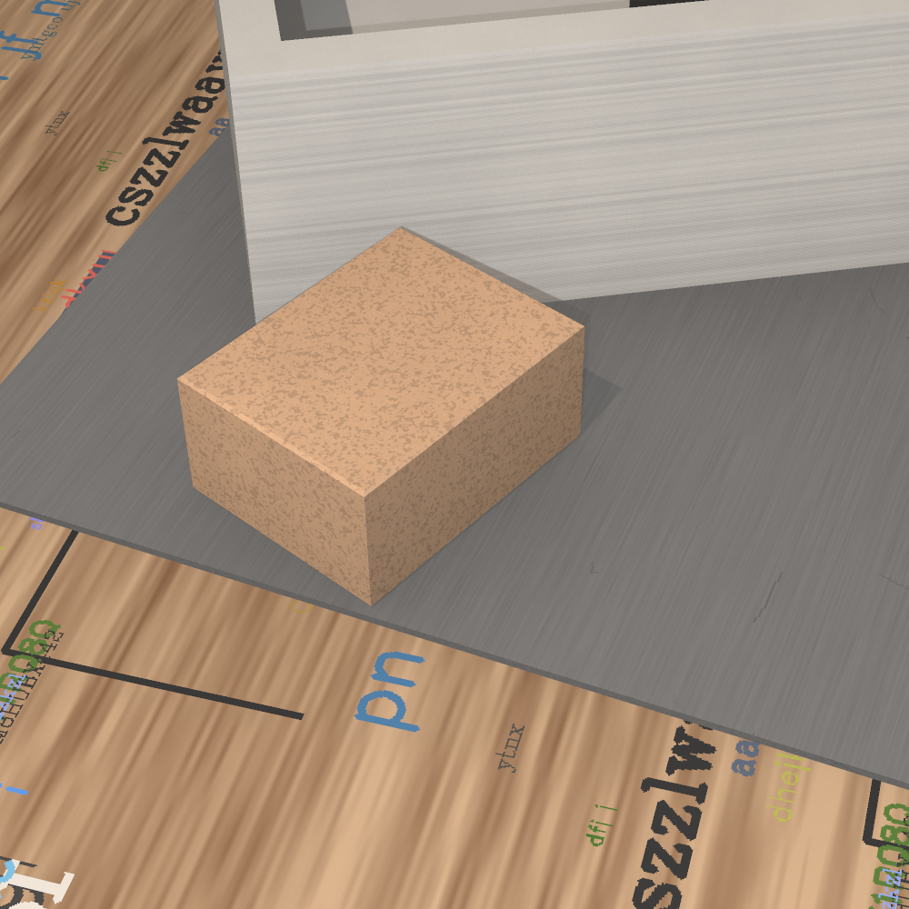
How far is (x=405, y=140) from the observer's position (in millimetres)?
458

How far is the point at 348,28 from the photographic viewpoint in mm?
589

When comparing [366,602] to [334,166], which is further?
[334,166]

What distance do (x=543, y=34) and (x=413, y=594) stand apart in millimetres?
132

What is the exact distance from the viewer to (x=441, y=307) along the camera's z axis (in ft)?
1.45

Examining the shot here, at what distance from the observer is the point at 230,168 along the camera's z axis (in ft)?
1.78

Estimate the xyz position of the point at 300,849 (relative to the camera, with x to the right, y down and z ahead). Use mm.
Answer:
(-30, 77, 381)

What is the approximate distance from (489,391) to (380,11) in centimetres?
21.4

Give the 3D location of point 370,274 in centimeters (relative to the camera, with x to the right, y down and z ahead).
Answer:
(-1.9, -4.1, 45.2)

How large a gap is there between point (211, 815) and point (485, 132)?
173 millimetres

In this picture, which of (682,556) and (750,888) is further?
(682,556)

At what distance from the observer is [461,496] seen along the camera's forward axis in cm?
43.1

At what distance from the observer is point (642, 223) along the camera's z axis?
486 millimetres

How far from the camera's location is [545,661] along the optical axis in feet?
1.35

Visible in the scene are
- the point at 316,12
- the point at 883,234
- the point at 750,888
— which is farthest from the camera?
the point at 316,12

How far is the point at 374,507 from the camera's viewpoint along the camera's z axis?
0.41 m

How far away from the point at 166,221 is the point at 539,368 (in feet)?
0.46
